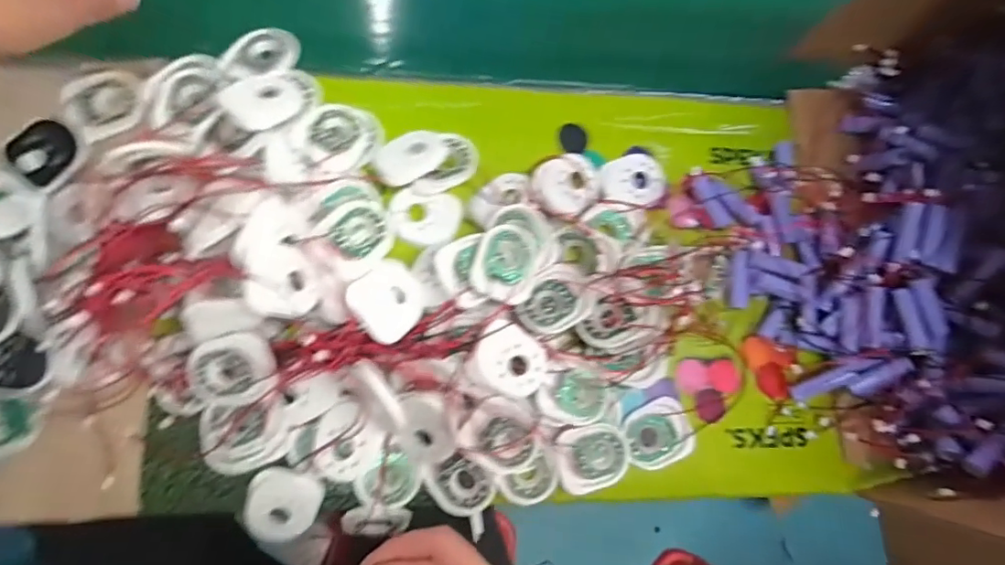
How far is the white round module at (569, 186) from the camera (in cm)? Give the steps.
Endpoints: (530, 185), (599, 185)
Physical span ≈ 5.6 cm
Apparent span = 599 − 530 = 69 px
Focal length ≈ 540 px
Distance = focal length × physical span / apparent span = 540 × 5.6 / 69 = 43.8 cm
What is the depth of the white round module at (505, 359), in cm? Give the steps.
Endpoints: (480, 339), (541, 385)
Physical span ≈ 5.5 cm
Apparent span = √((541 − 480)² + (385 − 339)²) = 76 px
Distance = focal length × physical span / apparent span = 540 × 5.5 / 76 = 39.1 cm
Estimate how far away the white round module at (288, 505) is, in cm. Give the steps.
Endpoints: (244, 504), (322, 504)
Physical span ≈ 5.6 cm
Apparent span = 322 − 244 = 78 px
Distance = focal length × physical span / apparent span = 540 × 5.6 / 78 = 38.8 cm
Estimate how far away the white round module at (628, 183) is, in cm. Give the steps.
Endpoints: (600, 180), (666, 180)
Physical span ≈ 5.5 cm
Apparent span = 666 − 600 = 66 px
Distance = focal length × physical span / apparent span = 540 × 5.5 / 66 = 45.0 cm
